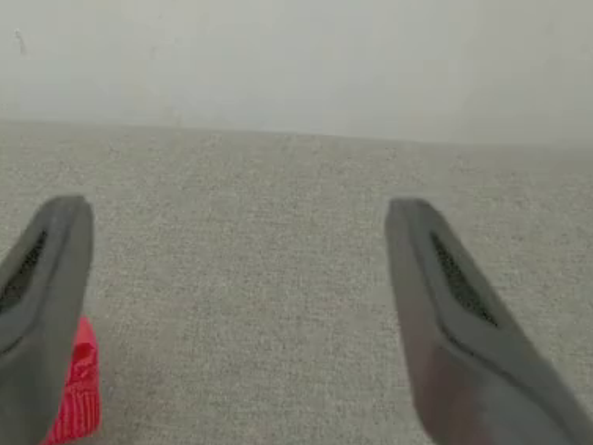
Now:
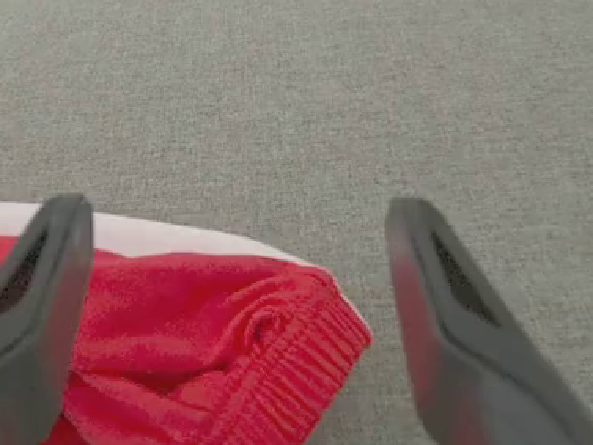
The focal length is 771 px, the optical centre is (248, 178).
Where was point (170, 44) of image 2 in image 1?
[302, 218]
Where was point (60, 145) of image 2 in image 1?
[206, 296]
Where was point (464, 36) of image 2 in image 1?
[566, 261]
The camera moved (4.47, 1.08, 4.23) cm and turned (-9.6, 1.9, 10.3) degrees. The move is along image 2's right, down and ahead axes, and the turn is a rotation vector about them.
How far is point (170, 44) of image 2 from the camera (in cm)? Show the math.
Same point in image 1: (302, 218)
Lens distortion: small
With the camera's turn undone = (302, 218) rotated by (9.6, -1.9, -10.3) degrees = (271, 81)
Shift in x = 271 - 170 = 101 px
Pixels from centre = 271 - 248 = 23 px
Depth = (focal length * move right - pixels from centre * move ahead) / shift = (771 * 4.47 - 23 * 4.23) / 101 = (3446.37 - 97.29) / 101 = 3349.08 / 101 = 33.2 cm
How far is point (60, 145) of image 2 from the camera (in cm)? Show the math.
Same point in image 1: (206, 296)
Lens distortion: small
With the camera's turn undone = (206, 296) rotated by (9.6, -1.9, -10.3) degrees = (191, 175)
Shift in x = 191 - 60 = 131 px
Pixels from centre = 191 - 248 = -57 px
Depth = (focal length * move right - pixels from centre * move ahead) / shift = (771 * 4.47 - (-57) * 4.23) / 131 = (3446.37 - (-241.11)) / 131 = 3687.48 / 131 = 28.1 cm
